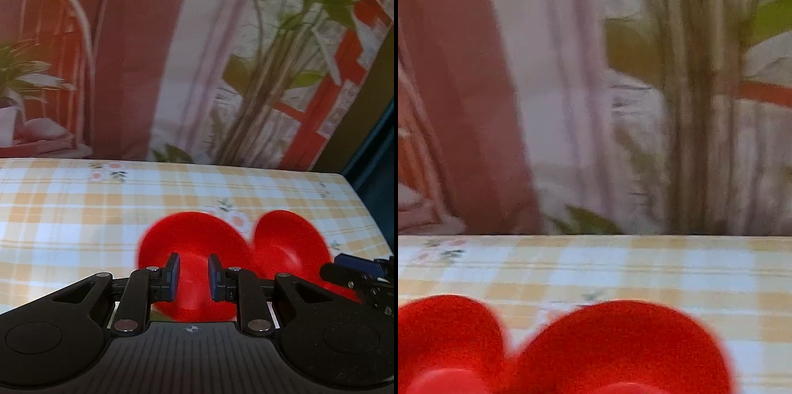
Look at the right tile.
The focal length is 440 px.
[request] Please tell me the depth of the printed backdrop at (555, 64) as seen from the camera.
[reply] about 40.6 centimeters
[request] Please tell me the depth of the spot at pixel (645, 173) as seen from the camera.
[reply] about 44.3 centimeters
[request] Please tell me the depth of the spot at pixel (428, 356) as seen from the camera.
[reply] about 27.4 centimeters
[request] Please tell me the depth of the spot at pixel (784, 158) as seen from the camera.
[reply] about 38.5 centimeters
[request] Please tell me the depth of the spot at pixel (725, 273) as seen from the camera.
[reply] about 33.6 centimeters
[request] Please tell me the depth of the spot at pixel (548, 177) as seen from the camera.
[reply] about 47.8 centimeters
